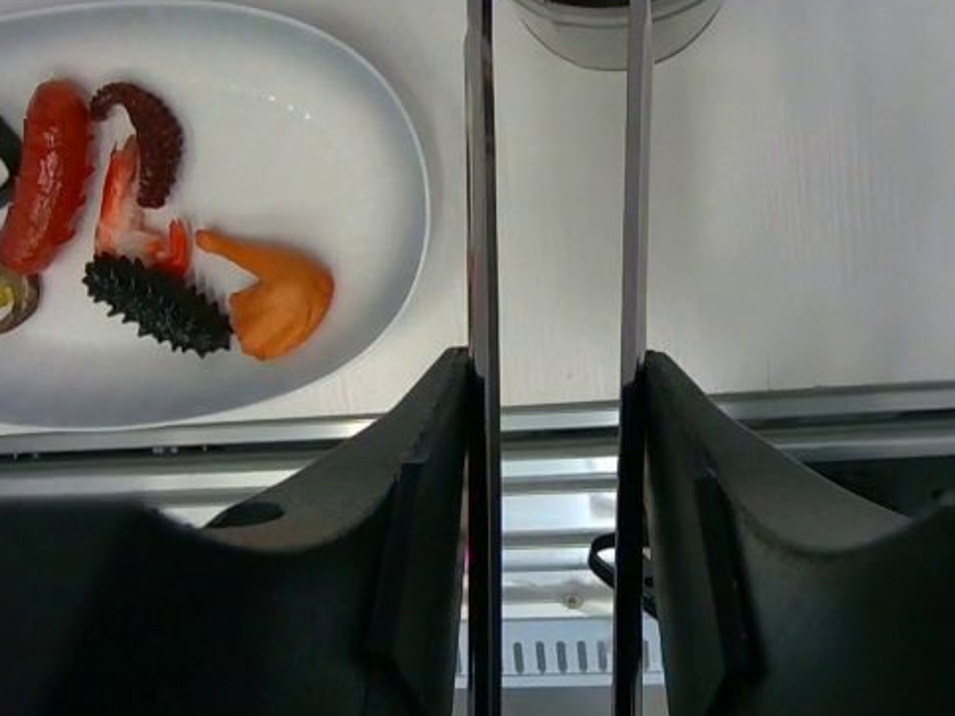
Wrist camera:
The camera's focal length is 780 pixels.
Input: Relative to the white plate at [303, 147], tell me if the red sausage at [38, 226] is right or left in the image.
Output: Left
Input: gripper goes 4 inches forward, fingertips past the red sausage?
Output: No
